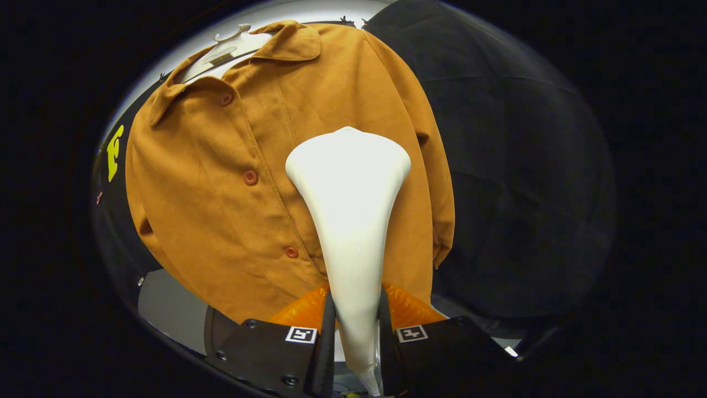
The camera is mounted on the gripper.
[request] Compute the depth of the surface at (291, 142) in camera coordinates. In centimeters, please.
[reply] approx. 15.2cm
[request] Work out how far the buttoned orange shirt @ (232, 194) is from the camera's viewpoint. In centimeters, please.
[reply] approx. 15.0cm
